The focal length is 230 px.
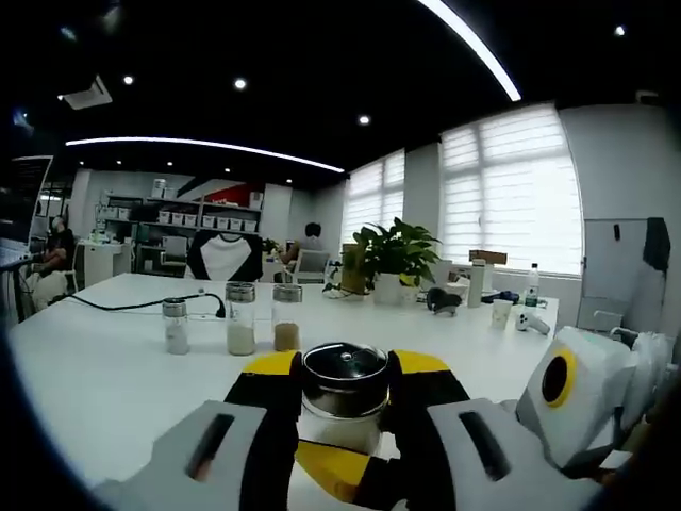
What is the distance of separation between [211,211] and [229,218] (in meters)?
0.485

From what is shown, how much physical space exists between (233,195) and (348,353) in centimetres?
539.4

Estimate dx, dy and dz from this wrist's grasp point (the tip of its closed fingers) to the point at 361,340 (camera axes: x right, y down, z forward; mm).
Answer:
(33, 145, 353)

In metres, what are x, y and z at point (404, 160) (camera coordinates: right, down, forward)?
(0.848, -1.388, 3.043)

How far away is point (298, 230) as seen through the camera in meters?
5.373

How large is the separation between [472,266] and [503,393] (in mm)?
763

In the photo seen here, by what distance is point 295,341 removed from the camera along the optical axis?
1.261 feet

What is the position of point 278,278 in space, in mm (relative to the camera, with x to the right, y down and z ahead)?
(-964, 343, 2980)

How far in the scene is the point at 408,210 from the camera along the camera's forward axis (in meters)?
2.964

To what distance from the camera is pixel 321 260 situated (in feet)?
8.832

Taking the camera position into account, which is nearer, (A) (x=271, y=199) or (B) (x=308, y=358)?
(B) (x=308, y=358)

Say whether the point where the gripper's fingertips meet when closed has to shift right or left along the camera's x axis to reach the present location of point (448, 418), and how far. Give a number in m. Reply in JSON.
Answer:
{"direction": "right", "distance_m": 0.031}

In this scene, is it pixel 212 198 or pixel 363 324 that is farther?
pixel 212 198

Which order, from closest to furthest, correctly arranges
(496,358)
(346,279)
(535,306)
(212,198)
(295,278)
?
1. (496,358)
2. (535,306)
3. (346,279)
4. (295,278)
5. (212,198)

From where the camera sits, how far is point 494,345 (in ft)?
1.398

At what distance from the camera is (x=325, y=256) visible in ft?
8.809

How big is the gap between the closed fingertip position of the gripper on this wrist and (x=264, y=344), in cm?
33.9

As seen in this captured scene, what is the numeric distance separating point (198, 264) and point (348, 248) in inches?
33.65

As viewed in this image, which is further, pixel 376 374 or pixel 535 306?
pixel 535 306

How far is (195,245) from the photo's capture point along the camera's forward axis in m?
1.075

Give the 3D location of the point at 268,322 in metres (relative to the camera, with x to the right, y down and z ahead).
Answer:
(-0.204, 0.176, 0.531)

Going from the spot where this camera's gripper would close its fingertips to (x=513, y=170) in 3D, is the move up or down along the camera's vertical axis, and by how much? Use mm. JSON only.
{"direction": "up", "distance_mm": 889}

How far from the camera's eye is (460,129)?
2232mm

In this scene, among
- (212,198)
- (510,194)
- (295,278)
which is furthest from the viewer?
(212,198)

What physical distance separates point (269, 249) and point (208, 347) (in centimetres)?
289.5

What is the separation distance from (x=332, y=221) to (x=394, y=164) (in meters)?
2.037

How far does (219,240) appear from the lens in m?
1.151
